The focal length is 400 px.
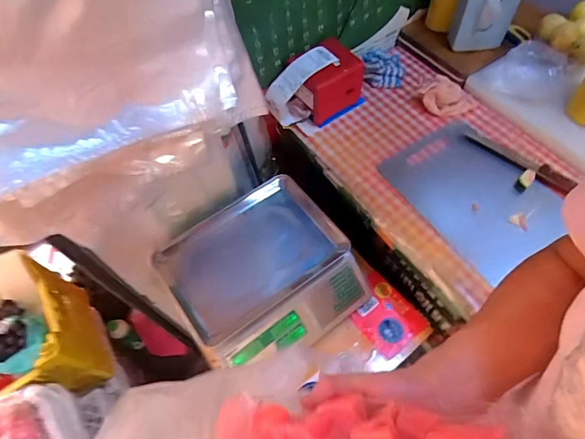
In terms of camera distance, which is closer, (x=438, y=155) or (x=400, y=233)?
(x=400, y=233)

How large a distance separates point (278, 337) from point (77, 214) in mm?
408

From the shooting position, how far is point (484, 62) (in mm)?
937

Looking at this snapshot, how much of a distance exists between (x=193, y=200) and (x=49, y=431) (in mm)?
530

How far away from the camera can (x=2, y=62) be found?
0.346 metres

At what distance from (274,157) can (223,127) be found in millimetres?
393

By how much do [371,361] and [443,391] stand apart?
46.7 centimetres

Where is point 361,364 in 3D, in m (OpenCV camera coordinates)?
(0.137, 0.286, 0.797)

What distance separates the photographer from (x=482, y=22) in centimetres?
87.6

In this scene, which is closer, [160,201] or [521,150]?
[160,201]

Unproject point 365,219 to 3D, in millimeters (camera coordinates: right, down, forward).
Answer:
(153, 1, 847)

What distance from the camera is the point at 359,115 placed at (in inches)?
35.51

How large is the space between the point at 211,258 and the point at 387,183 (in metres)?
0.383

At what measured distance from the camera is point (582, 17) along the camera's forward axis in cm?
89.0

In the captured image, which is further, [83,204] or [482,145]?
[482,145]

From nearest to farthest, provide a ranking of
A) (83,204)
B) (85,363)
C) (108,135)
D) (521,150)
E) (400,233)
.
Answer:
(108,135)
(83,204)
(400,233)
(521,150)
(85,363)

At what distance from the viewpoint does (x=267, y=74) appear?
84.9 centimetres

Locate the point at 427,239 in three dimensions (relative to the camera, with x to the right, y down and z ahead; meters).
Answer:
(0.248, 0.036, 0.740)

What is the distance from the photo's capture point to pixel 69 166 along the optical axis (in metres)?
0.388

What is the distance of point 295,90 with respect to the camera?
32.30 inches

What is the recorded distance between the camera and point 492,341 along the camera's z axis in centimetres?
38.4

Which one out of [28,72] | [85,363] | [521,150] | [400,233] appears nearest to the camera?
[28,72]

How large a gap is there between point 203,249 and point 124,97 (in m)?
0.436
